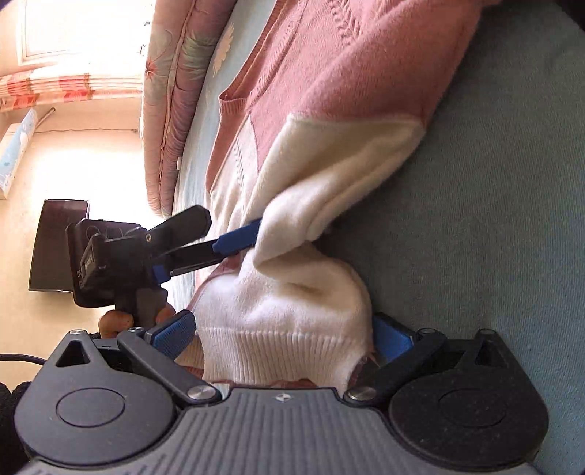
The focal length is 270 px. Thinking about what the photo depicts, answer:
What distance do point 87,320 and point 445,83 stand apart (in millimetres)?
2093

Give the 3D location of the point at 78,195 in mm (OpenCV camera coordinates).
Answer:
(-1725, -472, 1778)

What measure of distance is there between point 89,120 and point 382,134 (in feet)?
9.922

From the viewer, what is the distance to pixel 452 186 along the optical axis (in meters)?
0.091

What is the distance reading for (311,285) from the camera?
129mm

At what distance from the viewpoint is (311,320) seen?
0.120 metres

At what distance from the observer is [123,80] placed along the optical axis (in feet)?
5.841

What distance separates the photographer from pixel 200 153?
606 millimetres

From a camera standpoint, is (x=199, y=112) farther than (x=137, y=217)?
No

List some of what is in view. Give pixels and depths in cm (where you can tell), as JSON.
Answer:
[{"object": "ribbed white hem", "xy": [277, 350]}, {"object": "sweater", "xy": [347, 73], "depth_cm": 9.7}, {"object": "dark panel", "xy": [55, 244], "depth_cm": 144.9}, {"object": "floral quilt roll", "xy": [171, 91], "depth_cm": 76.4}]

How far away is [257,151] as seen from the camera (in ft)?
0.916

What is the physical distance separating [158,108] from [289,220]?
3.173 feet

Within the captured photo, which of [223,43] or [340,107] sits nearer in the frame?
[340,107]

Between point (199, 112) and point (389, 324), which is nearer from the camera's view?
point (389, 324)

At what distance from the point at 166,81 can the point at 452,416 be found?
999 mm

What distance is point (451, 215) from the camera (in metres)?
0.093

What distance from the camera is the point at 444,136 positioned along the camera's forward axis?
0.305 ft

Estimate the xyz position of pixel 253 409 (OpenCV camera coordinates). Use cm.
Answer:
(-0.7, 3.5, 5.3)
